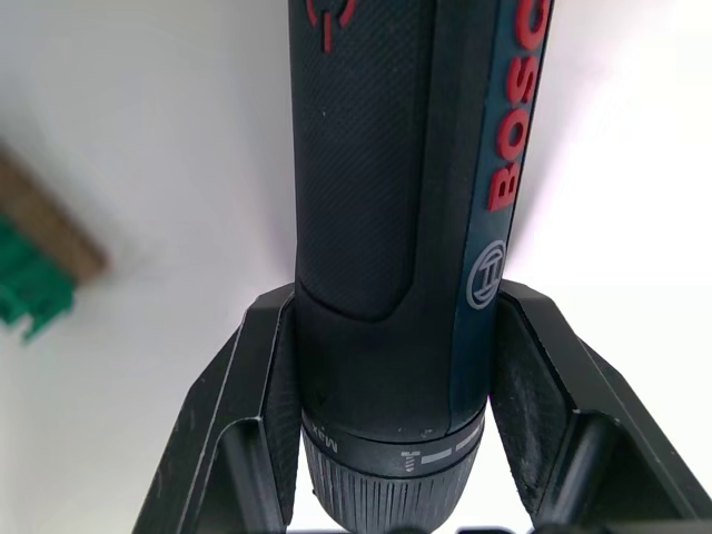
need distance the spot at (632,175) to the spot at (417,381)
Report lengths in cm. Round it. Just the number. 6
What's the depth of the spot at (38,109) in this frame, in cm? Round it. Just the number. 9
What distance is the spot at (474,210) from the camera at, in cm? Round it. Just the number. 6
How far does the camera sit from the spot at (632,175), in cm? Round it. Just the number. 9
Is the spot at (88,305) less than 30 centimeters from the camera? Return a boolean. True
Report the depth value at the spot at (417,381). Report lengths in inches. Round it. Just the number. 3
